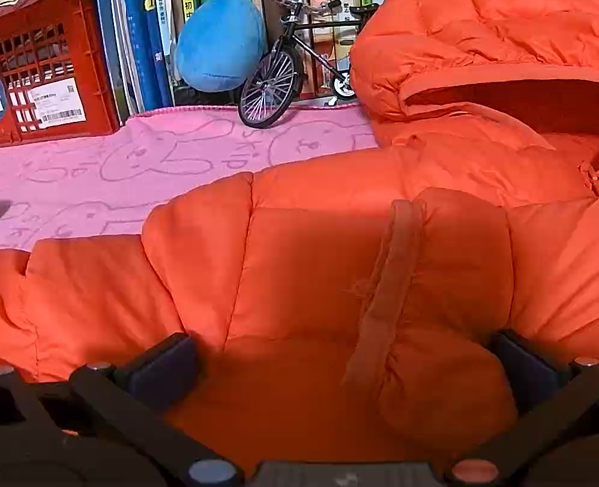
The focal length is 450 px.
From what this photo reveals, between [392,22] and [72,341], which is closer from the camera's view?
[72,341]

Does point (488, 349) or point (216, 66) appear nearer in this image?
point (488, 349)

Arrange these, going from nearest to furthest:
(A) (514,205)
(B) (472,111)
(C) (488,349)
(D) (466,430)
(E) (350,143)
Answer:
(D) (466,430) → (C) (488,349) → (A) (514,205) → (B) (472,111) → (E) (350,143)

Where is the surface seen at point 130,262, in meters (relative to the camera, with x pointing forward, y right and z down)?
(0.167, -0.066, 0.007)

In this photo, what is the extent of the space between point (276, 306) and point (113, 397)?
0.07 metres

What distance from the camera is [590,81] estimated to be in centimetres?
18.2

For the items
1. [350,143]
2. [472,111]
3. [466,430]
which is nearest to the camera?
[466,430]

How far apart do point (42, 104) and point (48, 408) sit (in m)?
0.37

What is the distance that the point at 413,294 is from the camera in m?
0.13

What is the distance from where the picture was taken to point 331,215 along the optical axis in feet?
0.57

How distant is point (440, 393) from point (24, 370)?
13.5 cm

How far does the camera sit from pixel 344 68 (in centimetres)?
33.1

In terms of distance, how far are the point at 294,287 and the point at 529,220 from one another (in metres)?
0.09

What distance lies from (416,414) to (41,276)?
0.14 meters

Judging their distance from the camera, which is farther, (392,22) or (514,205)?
(392,22)

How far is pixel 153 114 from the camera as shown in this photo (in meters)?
0.36

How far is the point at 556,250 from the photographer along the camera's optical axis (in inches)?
5.76

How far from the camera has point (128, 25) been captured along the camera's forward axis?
1.045 feet

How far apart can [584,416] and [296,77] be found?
283 millimetres

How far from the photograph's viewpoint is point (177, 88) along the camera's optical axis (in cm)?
34.9

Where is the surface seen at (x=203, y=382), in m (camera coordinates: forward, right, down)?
(0.130, -0.030, 0.042)

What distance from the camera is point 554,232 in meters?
0.15

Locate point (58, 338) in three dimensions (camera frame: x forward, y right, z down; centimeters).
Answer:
(13.7, -8.4, 3.3)
